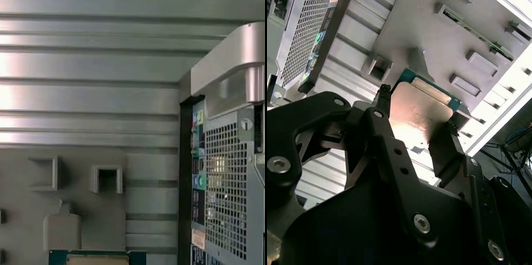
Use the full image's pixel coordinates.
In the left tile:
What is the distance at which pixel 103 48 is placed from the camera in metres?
0.422

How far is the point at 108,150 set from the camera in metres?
0.404

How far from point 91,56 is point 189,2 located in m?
0.138

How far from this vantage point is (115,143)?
411mm

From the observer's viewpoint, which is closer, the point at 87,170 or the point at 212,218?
the point at 212,218

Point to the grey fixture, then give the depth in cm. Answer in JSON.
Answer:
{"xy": [0, 198], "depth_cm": 37.5}

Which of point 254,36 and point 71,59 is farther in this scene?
point 71,59

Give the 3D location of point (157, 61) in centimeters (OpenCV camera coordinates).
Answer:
(2.9, -8.5, 43.1)

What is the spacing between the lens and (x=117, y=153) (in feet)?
1.331

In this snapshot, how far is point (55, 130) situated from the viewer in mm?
402

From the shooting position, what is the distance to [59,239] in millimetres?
249

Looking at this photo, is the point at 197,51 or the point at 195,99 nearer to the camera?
the point at 195,99

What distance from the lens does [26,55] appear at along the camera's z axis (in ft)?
1.330

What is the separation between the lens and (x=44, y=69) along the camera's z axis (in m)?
0.407

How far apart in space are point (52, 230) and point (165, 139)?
21.0 cm

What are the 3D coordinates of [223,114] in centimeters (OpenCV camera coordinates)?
(8.1, -1.6, 33.0)

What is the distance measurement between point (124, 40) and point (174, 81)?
0.078 m

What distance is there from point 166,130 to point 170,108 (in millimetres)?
27
